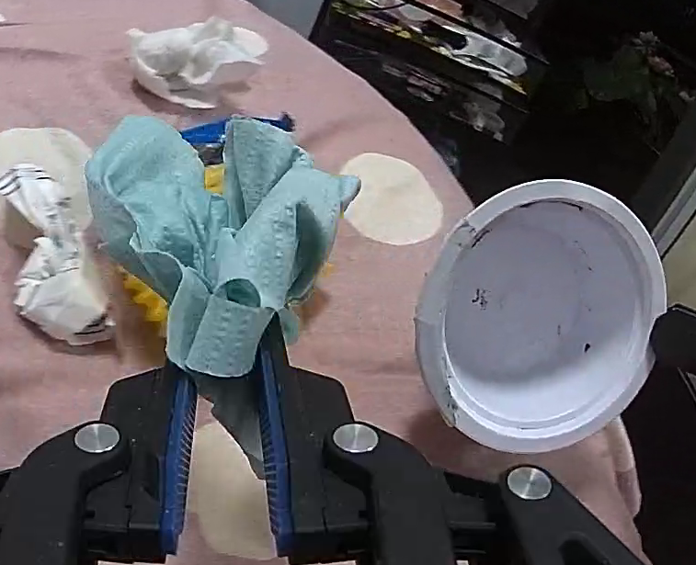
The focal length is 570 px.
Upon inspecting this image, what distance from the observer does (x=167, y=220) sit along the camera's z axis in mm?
107

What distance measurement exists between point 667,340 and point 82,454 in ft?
0.583

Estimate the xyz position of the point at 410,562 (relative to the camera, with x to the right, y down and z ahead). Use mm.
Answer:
(9, 34, 63)

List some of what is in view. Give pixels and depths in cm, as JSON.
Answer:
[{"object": "cup", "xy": [538, 317], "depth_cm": 19.7}, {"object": "printed paper wad", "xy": [57, 271], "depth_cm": 21.2}, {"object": "white crumpled tissue", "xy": [195, 60], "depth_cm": 29.2}, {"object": "crumpled teal paper towel", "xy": [218, 230], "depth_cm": 11.2}]

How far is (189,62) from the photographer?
29.1 centimetres

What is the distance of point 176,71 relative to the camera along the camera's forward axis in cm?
29.2

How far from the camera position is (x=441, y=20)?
71.6 cm

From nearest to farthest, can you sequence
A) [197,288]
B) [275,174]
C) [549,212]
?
[197,288]
[275,174]
[549,212]

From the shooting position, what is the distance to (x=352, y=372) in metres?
0.240

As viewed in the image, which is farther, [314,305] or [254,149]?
[314,305]

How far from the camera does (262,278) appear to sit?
4.01 inches

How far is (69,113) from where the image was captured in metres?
0.268

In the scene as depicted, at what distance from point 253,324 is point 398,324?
0.172 meters

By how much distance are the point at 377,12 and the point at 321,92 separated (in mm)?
458

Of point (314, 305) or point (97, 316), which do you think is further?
point (314, 305)

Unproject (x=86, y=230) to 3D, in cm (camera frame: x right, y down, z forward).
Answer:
(-12.5, -2.3, 25.0)

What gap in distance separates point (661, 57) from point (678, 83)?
15.1 centimetres

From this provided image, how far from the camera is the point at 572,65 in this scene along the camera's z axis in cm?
209.7
